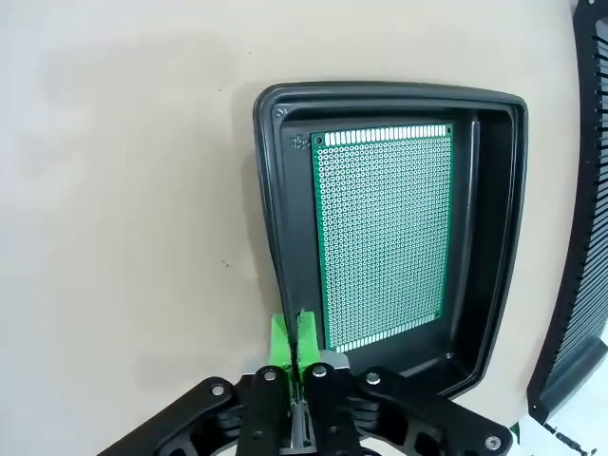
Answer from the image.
<question>Tell me the distance from the viewpoint to the point at (x=169, y=61). Report lengths in cm. A rough figure will do. Leave out the unit.</question>
<answer>11</answer>
<question>From the camera, how far is the point at (x=408, y=242) in cm? A rough figure will do. Leave out the unit.</question>
<answer>16</answer>
<question>Which sits in front relative to the camera, the point at (x=222, y=41) or the point at (x=96, y=386)?</question>
<answer>point at (x=222, y=41)</answer>
<question>does the point at (x=265, y=95) exceed 20 centimeters in distance from the camera</question>
<answer>No</answer>
<question>20 centimeters — is the point at (x=239, y=177) closer than that to the camera?</question>
<answer>Yes</answer>
<question>What's the as-the-crow-flies distance from the point at (x=239, y=177) to the point at (x=408, y=242) in cm? A rough figure will do. Leave out the unit.</question>
<answer>8</answer>
<question>Need depth of the point at (x=10, y=166) from the camera. Report lengths in cm. A rough figure will do. Leave out the unit.</question>
<answer>10</answer>
